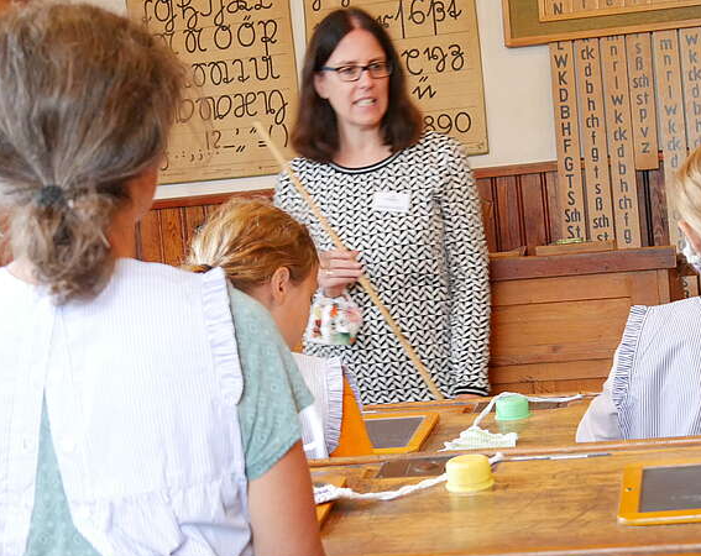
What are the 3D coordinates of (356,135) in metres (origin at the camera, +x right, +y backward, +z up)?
(0.02, -2.94, 0.38)

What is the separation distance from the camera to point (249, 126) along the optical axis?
4.98 meters

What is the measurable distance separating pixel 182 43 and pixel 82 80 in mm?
4143

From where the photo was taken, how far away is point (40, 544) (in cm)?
109

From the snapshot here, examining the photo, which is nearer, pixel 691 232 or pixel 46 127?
pixel 46 127

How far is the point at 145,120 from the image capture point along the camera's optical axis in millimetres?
1060

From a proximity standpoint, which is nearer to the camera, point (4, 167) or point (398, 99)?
point (4, 167)

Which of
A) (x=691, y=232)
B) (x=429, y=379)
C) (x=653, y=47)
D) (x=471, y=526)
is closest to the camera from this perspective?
(x=471, y=526)

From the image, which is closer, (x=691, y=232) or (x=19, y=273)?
(x=19, y=273)

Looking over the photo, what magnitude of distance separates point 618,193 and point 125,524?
3.82 meters

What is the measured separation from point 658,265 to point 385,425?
1338mm

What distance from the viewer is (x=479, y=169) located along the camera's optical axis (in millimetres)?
4753

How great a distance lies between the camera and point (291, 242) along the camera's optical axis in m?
2.06

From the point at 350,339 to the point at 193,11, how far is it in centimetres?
270

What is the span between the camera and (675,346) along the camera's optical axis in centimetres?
185

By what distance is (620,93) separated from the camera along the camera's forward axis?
4.59m

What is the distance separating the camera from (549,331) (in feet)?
10.3

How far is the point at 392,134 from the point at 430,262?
36 cm

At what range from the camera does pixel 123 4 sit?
4975 millimetres

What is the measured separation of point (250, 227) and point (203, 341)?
0.98 m

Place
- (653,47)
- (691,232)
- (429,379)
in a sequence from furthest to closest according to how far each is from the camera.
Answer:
(653,47)
(429,379)
(691,232)

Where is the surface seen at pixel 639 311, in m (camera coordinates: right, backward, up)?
(0.50, -1.91, -0.06)

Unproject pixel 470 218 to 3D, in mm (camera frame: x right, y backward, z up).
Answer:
(308, -2836, 154)
